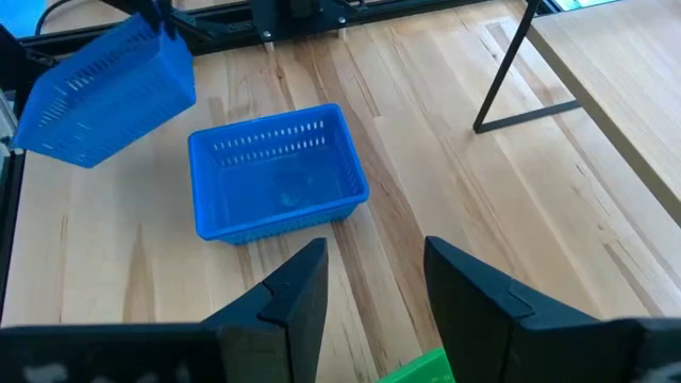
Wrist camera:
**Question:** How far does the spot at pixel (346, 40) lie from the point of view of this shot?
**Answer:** ~49.3 cm

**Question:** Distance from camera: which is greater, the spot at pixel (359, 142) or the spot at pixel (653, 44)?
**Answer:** the spot at pixel (359, 142)

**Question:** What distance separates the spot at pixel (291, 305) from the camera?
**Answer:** ~6.3 cm

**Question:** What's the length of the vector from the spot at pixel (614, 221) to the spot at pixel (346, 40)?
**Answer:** ~40.4 cm

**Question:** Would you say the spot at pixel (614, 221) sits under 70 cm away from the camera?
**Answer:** yes

